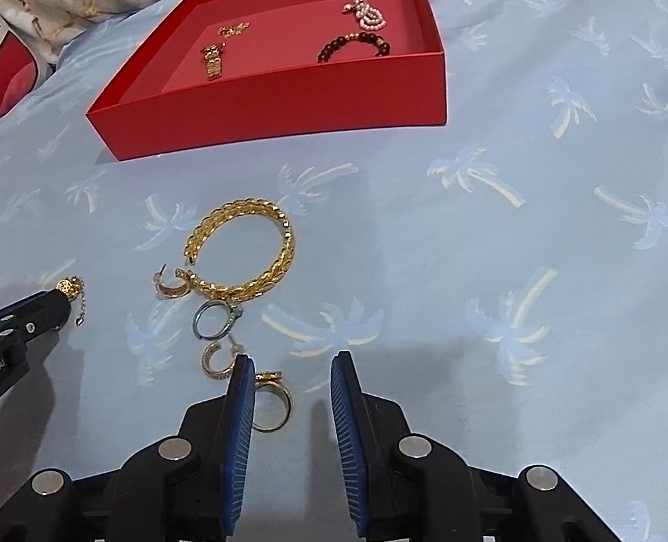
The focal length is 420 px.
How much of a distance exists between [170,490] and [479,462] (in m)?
0.108

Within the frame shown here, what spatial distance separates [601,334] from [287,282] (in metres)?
0.141

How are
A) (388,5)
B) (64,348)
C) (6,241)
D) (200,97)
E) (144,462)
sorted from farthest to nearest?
(388,5), (6,241), (200,97), (64,348), (144,462)

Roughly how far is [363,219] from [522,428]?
122 millimetres

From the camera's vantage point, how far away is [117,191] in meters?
0.260

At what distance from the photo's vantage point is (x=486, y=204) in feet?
0.646

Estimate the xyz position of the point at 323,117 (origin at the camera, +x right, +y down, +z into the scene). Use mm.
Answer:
(-5, -92, 240)

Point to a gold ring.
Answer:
[272,396]

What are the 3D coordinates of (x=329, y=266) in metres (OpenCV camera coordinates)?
(-0.002, -0.002, 0.192)

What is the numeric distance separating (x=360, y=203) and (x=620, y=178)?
149mm

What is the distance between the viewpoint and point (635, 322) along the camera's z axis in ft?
0.477

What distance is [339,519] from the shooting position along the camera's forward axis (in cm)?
12.8

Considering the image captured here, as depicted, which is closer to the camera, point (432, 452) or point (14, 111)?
point (432, 452)

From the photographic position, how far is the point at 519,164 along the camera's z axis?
0.208 metres

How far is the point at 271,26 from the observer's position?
0.363 m

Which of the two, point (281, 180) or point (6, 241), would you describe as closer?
point (281, 180)

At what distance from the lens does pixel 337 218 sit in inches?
8.21

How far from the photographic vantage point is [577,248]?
6.79 inches
